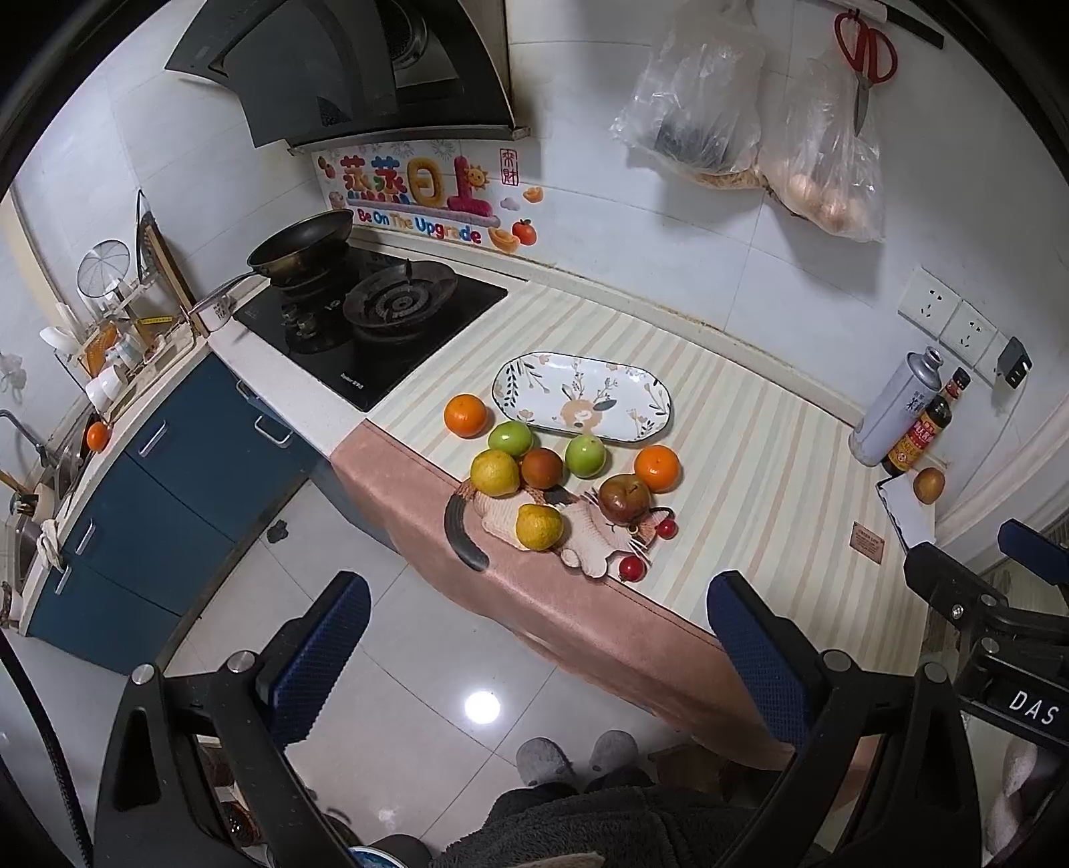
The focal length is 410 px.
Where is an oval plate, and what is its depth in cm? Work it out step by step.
Position in the image: (562, 393)
Opposite edges: (493, 382), (670, 411)
Size in the image = √((670 − 493)² + (411 − 382)²) = 179 px
True size ≈ 28.2 cm
Distance = focal length × true size ÷ size in the image = 410 × 28.2 ÷ 179 = 64.6 cm
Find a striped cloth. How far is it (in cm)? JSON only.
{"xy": [770, 499], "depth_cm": 54.2}
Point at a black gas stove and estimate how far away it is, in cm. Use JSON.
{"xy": [298, 318], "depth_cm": 77.1}
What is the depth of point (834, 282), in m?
0.474
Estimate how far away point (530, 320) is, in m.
0.775
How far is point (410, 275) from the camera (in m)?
0.837
